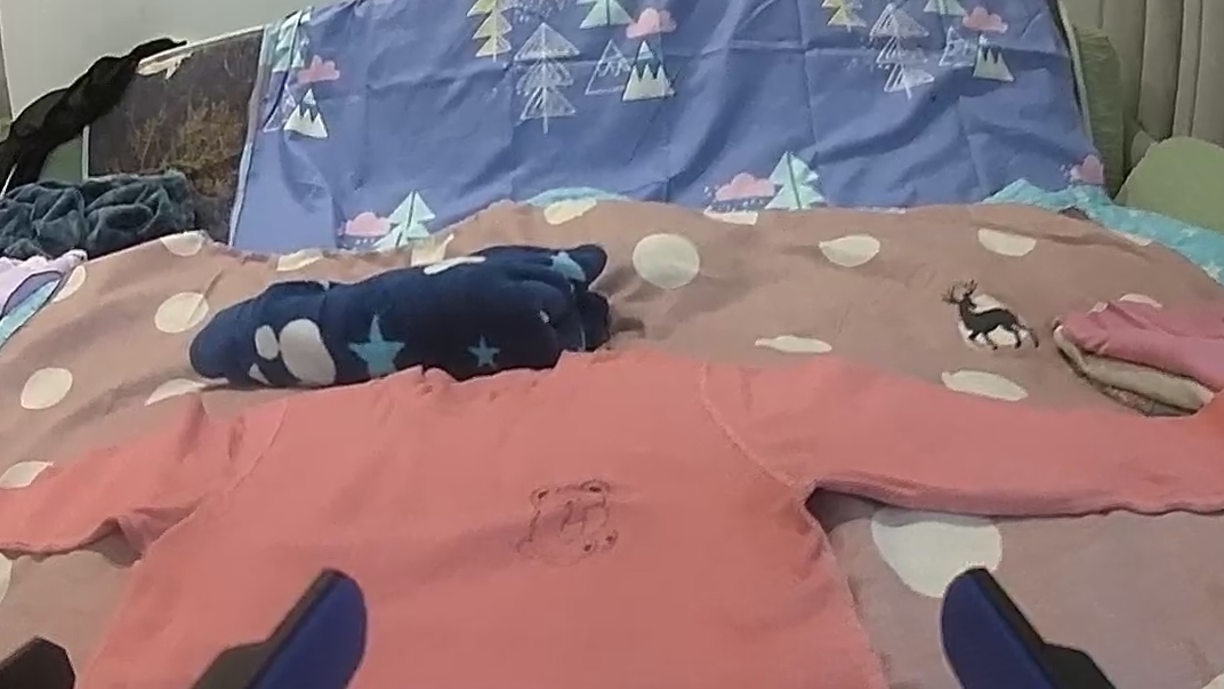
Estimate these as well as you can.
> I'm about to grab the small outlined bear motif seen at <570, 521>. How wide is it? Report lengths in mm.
42 millimeters
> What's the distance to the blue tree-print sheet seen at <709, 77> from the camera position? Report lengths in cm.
106.0 centimeters
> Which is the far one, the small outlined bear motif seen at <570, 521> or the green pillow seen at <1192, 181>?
the green pillow
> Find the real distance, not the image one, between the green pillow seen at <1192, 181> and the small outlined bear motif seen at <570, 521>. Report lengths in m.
1.141 meters
